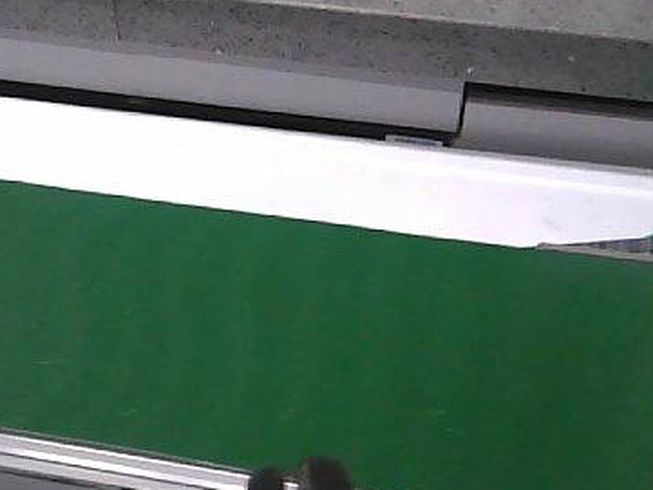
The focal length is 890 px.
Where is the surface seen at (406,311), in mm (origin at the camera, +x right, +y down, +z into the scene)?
(34, 29, 381)

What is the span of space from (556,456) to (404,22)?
29.9cm

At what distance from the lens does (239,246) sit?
409 mm

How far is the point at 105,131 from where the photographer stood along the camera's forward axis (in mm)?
601

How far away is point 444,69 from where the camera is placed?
552 mm

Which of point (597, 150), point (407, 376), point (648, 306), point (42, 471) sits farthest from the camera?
point (597, 150)

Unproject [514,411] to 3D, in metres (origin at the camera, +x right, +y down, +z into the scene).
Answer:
(0.072, 0.064, 0.341)

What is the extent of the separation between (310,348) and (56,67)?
34.9 centimetres

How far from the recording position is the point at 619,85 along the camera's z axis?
539mm

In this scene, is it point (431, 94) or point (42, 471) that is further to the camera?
point (431, 94)

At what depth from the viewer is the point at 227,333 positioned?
0.366m

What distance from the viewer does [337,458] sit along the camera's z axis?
1.051ft

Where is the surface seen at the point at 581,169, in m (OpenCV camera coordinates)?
(0.162, -0.048, 0.582)

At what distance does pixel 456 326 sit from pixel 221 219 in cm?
12.5

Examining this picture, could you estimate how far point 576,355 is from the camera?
0.365 metres

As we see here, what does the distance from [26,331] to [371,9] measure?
291 mm

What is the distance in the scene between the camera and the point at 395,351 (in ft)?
1.191

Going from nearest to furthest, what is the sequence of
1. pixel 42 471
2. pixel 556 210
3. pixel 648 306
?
pixel 42 471, pixel 648 306, pixel 556 210

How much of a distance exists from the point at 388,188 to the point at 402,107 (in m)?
0.064

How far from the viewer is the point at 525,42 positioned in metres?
0.532

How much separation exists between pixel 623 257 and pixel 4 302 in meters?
0.275

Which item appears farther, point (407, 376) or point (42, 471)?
point (407, 376)

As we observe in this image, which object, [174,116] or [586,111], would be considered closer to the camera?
[586,111]
